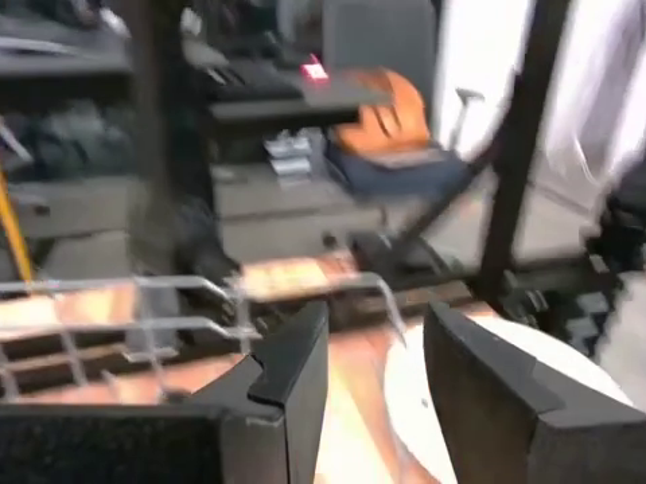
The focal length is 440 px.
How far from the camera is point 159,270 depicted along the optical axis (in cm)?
42.3

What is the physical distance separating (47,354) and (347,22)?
148.8 centimetres

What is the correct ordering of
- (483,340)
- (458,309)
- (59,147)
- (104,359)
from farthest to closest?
(59,147) > (458,309) > (104,359) > (483,340)

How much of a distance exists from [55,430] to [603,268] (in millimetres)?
769

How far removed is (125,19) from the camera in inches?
12.89

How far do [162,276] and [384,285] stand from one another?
282 mm

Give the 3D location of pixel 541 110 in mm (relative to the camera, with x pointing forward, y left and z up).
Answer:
(465, -235, 141)

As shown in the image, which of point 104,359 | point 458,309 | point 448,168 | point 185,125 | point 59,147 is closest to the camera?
point 185,125

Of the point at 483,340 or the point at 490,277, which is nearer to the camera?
the point at 483,340

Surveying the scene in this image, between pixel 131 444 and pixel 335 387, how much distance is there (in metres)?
0.438

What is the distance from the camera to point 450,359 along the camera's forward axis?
0.083 m

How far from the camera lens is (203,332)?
1.580 ft

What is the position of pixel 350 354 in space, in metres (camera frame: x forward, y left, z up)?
(0.495, -0.032, -0.128)

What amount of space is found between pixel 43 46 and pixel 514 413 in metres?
0.854

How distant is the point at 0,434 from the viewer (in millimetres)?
35

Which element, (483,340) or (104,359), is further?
(104,359)

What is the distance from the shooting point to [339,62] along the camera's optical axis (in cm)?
161.2

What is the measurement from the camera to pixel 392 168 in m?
1.561

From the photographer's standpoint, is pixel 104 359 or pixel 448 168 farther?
pixel 448 168

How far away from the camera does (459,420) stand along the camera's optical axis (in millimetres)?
79

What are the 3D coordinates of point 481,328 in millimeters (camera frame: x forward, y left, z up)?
(86, -32, -17)

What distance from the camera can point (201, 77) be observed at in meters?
0.376

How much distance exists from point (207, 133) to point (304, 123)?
1.660 ft
